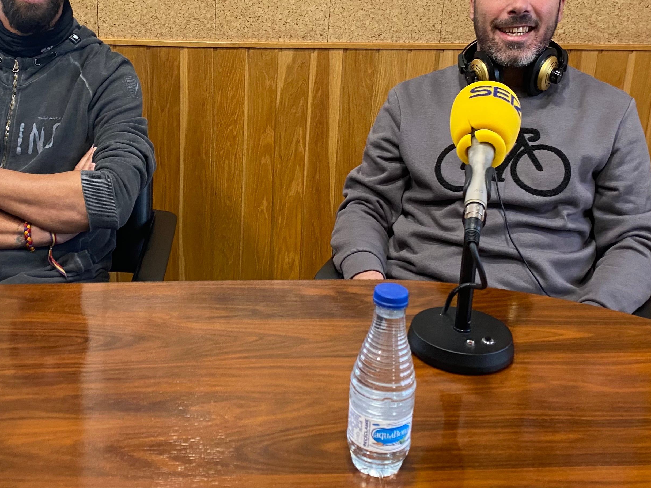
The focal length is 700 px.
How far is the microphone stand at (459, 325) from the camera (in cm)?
101.3
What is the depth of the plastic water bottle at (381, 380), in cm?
80.6
